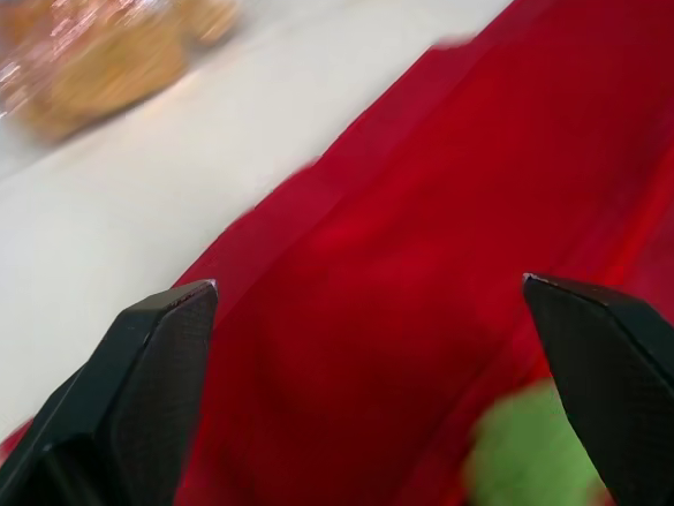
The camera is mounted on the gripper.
Q1. I'm trying to figure out how much farther back the spot at pixel <70, 156> is than the spot at pixel <607, 455>. Any idea, in centimeters? Tell me briefly.
A1. I'd say 21.7 cm.

Q2. Based on this photo, what's the distance between the spot at pixel <607, 455> and the spot at pixel <182, 77>, in centimeters? Tell me briefly.
A2. Straight line: 34.6 cm.

Q3. Camera-to-spot at pixel <553, 315> range, in centimeters? Tell me briefly.
A3. 9.1 cm or so.

